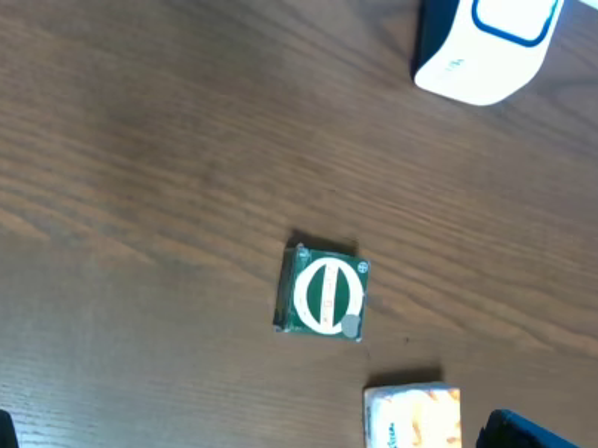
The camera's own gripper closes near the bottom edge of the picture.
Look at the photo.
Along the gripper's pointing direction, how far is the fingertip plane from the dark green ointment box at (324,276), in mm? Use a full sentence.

Along the gripper's pointing direction, the dark green ointment box at (324,276) lies ahead of the fingertips by 250 millimetres.

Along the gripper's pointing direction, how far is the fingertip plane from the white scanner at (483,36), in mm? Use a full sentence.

Along the gripper's pointing direction, the white scanner at (483,36) lies ahead of the fingertips by 332 millimetres.

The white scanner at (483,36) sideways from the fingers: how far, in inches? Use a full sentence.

The lateral shift required before the jaws line up with the white scanner at (483,36) is 7 inches right.

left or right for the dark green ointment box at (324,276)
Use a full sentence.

Horizontally, the dark green ointment box at (324,276) is offset from the gripper to the right.

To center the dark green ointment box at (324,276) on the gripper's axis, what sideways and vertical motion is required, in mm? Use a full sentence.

The sideways and vertical offset from the gripper's axis to the dark green ointment box at (324,276) is 59 millimetres right and 91 millimetres down.

